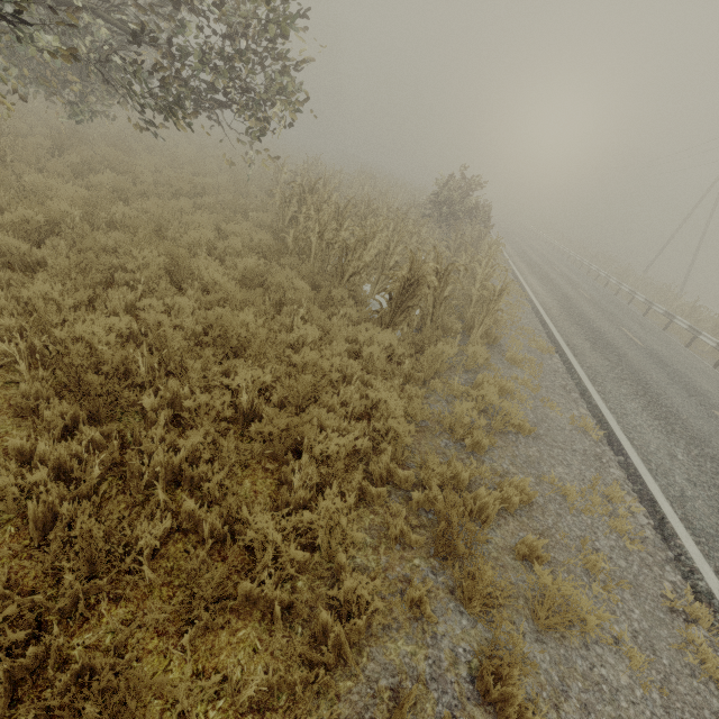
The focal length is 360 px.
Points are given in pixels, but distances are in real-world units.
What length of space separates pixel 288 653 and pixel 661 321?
82.6 ft

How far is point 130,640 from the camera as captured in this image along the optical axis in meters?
2.41

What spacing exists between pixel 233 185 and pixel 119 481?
42.5ft

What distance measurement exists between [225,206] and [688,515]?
12626 mm

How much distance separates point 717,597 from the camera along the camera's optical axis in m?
3.96

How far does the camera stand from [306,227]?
9352 millimetres

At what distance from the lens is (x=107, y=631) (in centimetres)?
241

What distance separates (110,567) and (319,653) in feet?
5.36

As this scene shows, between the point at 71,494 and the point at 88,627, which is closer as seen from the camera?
the point at 88,627

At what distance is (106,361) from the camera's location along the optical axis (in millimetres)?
3883

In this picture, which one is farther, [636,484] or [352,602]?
[636,484]

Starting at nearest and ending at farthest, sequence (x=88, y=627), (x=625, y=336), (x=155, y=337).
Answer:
(x=88, y=627), (x=155, y=337), (x=625, y=336)

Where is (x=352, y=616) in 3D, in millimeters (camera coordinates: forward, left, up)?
(2645, 54, -1888)

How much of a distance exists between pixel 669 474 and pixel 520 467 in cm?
286

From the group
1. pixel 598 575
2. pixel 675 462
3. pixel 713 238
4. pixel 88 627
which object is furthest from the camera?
pixel 713 238

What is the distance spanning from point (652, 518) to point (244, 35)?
1100 cm

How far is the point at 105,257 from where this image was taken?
6.15m

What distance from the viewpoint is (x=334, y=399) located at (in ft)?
15.4

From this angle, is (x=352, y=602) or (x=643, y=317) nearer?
(x=352, y=602)

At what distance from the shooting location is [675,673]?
3227mm

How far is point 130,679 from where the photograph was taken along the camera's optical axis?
1.88m

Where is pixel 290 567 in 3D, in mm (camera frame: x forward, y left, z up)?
(3064, 589, -1776)
